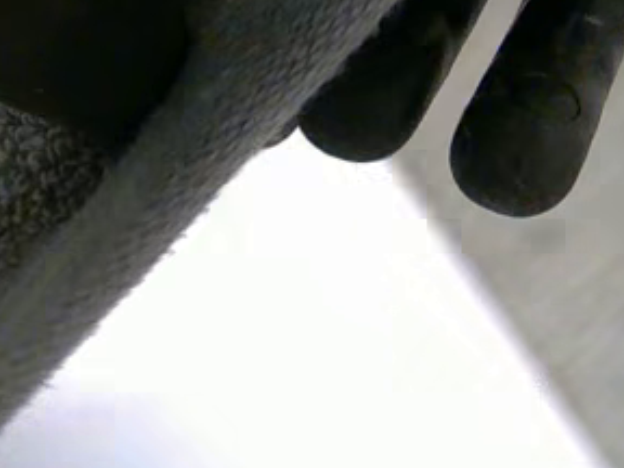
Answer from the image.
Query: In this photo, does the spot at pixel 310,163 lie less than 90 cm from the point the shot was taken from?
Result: yes
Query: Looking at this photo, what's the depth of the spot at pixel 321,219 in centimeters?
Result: 63.2 cm
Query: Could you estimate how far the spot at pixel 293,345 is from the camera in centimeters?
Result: 52.6 cm
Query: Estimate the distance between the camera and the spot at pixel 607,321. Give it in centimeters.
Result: 68.0 cm
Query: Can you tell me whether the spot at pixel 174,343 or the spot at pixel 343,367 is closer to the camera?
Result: the spot at pixel 174,343
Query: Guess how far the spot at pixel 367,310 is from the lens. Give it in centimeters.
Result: 59.9 cm
